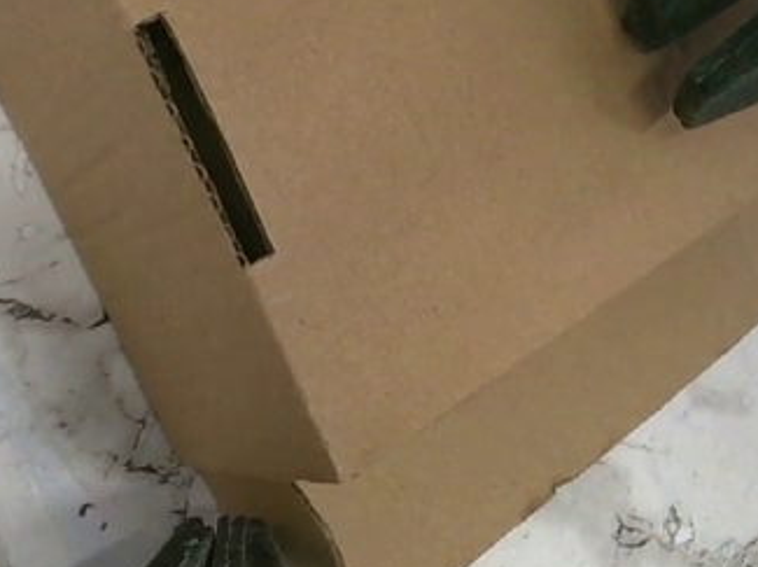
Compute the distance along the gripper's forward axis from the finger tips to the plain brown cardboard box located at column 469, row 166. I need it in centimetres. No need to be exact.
3
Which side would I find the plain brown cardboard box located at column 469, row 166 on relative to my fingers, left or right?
right
